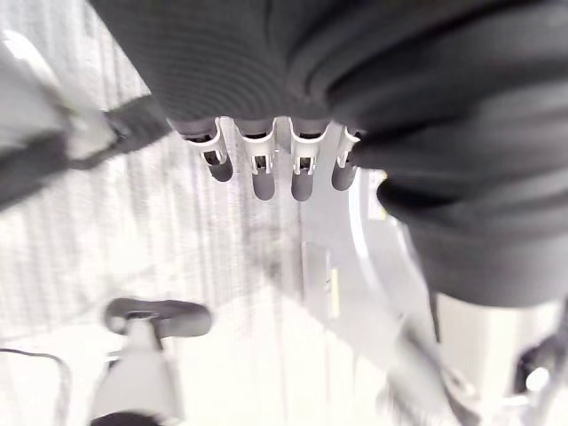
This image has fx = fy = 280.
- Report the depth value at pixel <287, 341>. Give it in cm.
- 69.5 cm.
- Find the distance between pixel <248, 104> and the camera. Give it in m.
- 0.087 m.
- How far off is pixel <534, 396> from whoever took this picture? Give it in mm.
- 95 mm.
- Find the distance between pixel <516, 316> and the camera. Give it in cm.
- 7.5 cm.
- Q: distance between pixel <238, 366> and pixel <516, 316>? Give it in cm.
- 67.8 cm.
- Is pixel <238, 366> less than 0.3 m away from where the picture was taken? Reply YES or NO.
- NO.
